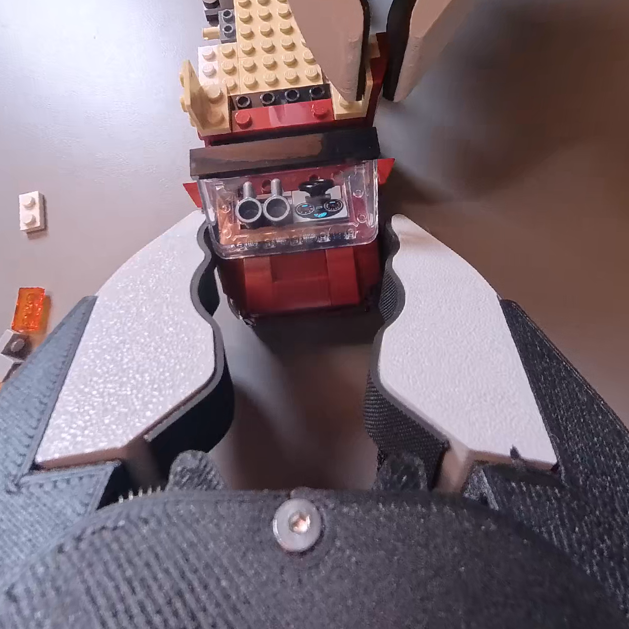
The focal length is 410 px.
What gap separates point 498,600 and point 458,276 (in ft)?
0.21

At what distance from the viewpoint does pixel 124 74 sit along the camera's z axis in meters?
0.17

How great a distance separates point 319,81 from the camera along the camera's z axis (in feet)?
0.41

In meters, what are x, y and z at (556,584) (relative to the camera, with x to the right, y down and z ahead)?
(0.027, 0.029, 0.052)

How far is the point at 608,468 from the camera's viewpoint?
66 mm

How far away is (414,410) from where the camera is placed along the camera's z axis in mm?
72

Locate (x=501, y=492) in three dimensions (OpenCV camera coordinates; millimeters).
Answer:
(26, 24, 63)

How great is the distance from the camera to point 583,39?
16.4 centimetres

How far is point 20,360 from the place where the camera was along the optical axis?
0.15 m

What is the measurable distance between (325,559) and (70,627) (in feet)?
0.09

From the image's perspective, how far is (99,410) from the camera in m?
0.07

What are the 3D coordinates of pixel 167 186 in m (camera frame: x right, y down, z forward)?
(-0.062, -0.055, 0.161)

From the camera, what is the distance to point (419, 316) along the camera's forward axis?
8.9cm

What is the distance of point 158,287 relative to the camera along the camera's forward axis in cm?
9.3
